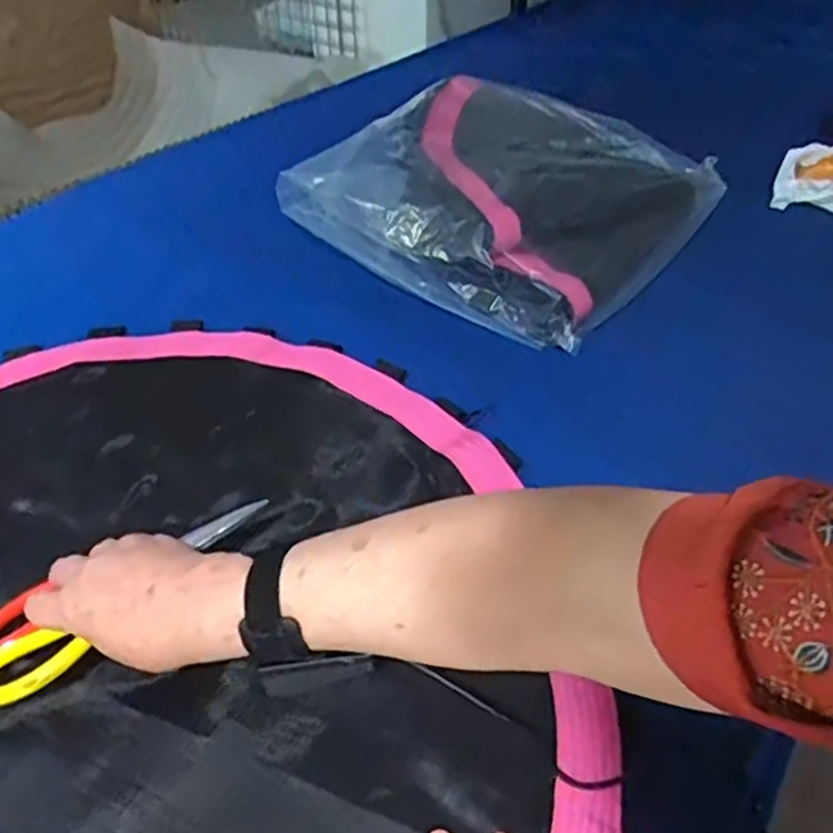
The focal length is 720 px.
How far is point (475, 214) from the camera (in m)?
0.80
